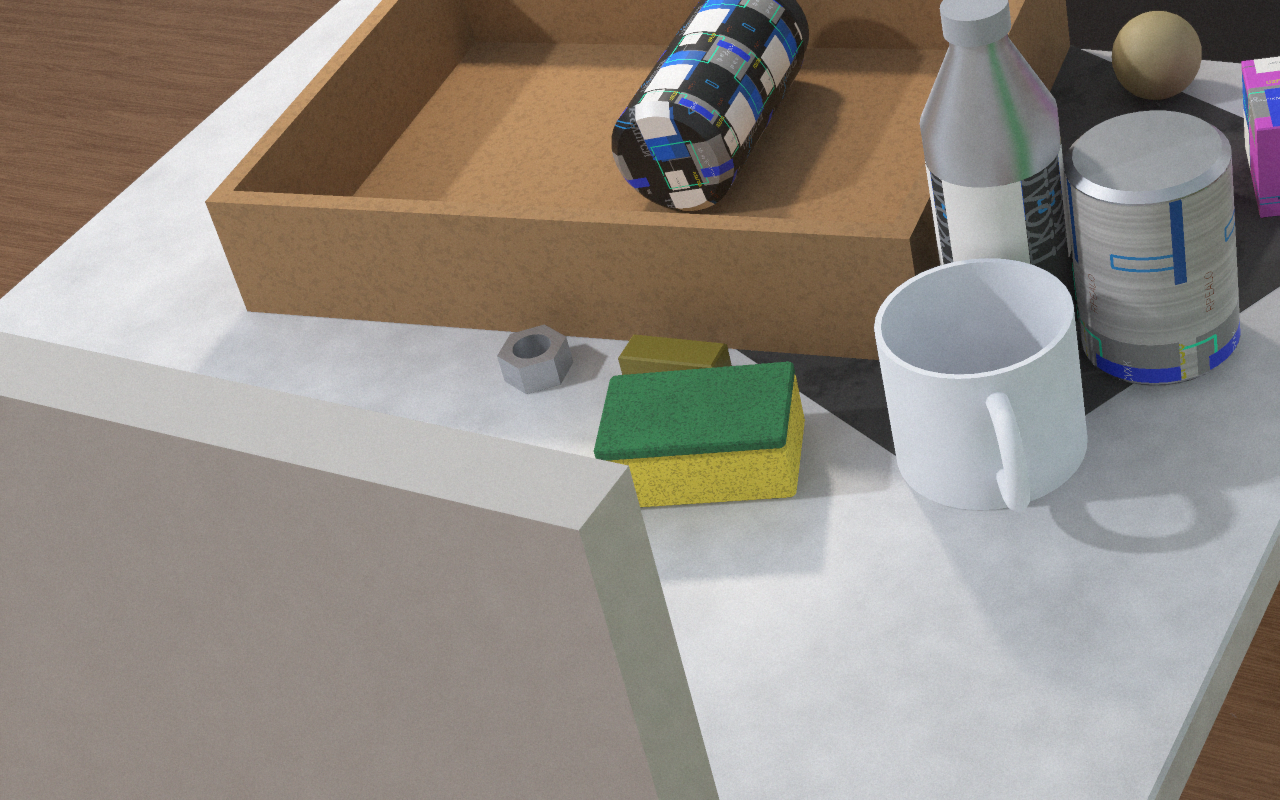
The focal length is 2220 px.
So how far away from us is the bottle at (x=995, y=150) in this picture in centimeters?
98
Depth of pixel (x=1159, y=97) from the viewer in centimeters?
122
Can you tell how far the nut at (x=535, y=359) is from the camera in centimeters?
113
